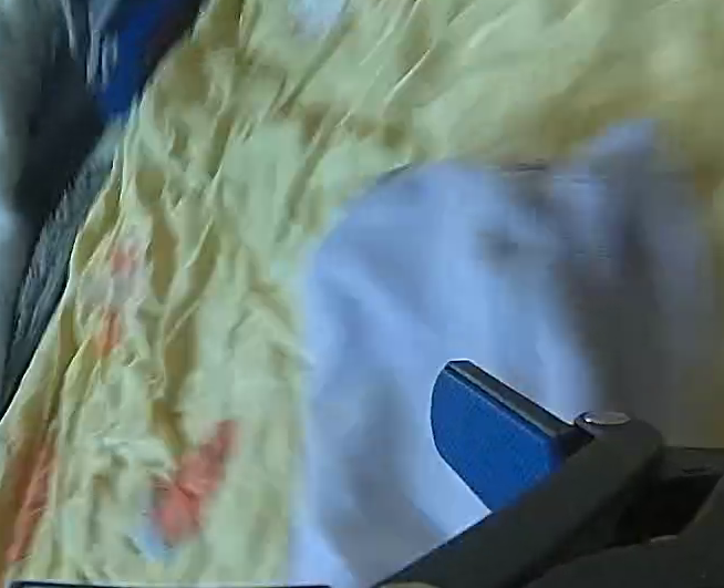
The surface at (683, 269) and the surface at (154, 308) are 0.361 m apart.
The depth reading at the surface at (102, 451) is 0.496 m.
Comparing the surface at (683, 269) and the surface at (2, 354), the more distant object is the surface at (2, 354).
